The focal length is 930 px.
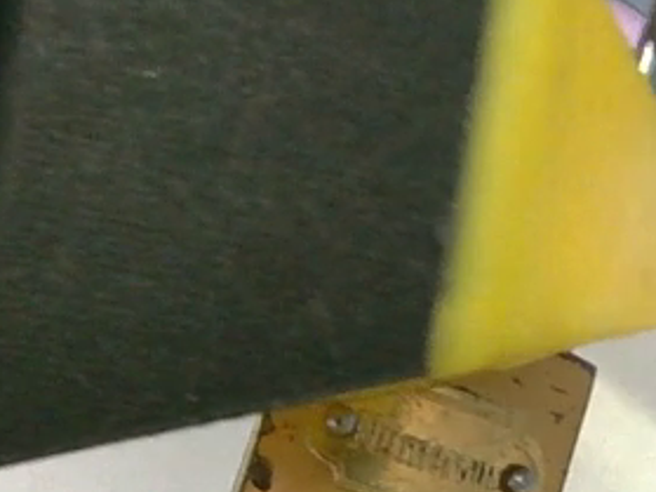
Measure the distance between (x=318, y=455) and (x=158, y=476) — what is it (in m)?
0.097

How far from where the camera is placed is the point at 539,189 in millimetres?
63

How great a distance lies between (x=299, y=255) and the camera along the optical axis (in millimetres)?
59

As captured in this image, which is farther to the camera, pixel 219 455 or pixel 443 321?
pixel 219 455

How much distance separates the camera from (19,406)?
0.181 ft

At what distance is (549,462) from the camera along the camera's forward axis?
85 mm

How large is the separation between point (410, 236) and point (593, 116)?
0.019m

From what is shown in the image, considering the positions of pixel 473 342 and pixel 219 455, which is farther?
pixel 219 455

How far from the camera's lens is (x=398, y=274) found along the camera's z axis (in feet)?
0.197

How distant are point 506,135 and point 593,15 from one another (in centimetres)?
1.3

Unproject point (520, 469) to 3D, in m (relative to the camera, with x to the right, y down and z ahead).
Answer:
(0.018, 0.021, 0.085)

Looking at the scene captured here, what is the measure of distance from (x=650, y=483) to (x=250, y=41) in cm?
10.0

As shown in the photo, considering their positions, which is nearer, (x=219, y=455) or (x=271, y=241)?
(x=271, y=241)

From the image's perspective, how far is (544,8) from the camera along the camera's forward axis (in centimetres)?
6.4

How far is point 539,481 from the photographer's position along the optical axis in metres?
0.085

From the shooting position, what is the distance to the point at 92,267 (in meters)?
0.057

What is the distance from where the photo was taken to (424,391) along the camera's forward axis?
8.2 cm

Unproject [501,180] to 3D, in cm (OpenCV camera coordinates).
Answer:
(1.2, -0.4, 6.2)

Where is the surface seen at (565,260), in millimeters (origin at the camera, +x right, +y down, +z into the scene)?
(17, 1, 67)

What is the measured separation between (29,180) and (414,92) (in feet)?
0.082

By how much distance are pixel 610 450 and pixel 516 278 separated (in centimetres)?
8.4
